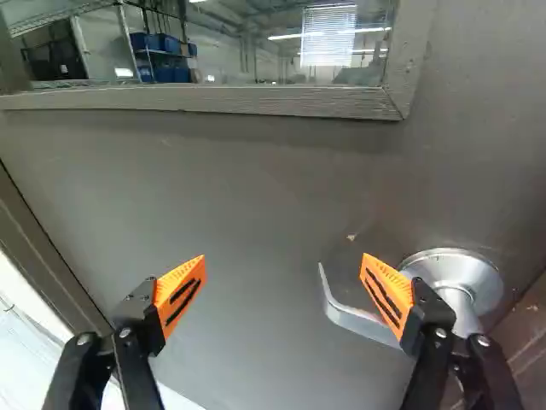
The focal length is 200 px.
quick q: the spot at (277, 245) under 16 in from the cam?
Options: Yes | No
Yes
how far away is the spot at (436, 232) from the camera in this shot
Options: 7.1 in | 42.8 in | 23.5 in | 12.9 in
7.1 in
Check whether the spot at (434, 240) lies at a greater depth than the spot at (299, 377).
Options: Yes | No
No
Pick the farther one: the spot at (127, 372) or the spot at (480, 91).
Options: the spot at (480, 91) | the spot at (127, 372)
the spot at (480, 91)
What depth does the camera see the spot at (151, 267) at?
Options: 15.5 in | 7.8 in | 11.0 in
15.5 in
need distance the spot at (480, 91) to the spot at (277, 245)
Options: 30.3 in | 16.2 in | 8.7 in
8.7 in
